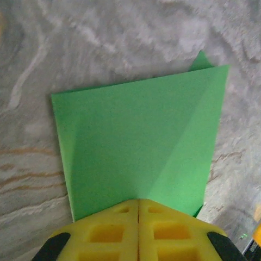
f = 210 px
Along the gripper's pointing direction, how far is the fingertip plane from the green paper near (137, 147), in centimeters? About 0.5 centimetres.
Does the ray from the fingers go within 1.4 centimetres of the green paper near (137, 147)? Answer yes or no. No.
